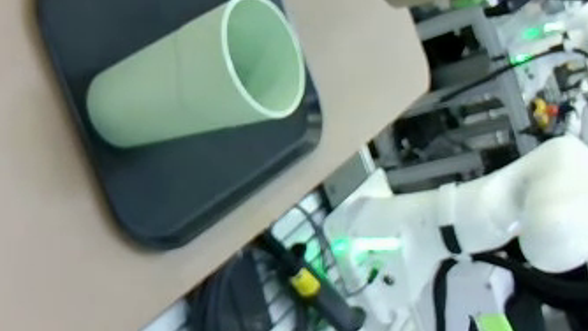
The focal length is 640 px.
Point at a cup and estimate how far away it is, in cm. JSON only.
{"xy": [226, 69], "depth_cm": 39.4}
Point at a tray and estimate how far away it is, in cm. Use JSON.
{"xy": [110, 2], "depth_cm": 54.7}
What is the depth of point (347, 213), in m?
1.034
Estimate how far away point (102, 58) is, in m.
0.525
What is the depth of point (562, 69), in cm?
250.5
